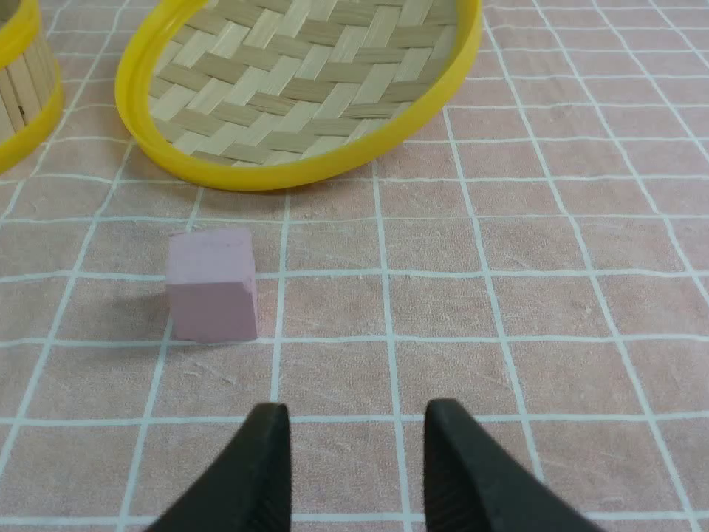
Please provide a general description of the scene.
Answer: A pale pinkish cloth with a grid of light lines covers the surface, and a small cube rests on it. Behind the cube are woven items with yellow rims, one of which is only partly visible at the left edge. Dark gripper fingers extend into the view from the bottom.
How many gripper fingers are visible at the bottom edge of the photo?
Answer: Two gripper fingers.
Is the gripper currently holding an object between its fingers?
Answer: No, it is not.
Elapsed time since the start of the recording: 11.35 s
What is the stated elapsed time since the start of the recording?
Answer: The stated elapsed time is 11.35 seconds.
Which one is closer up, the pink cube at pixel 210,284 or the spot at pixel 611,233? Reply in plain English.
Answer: Between the pink cube at pixel 210,284 and the spot at pixel 611,233, the one closer to the camera is the pink cube at pixel 210,284.
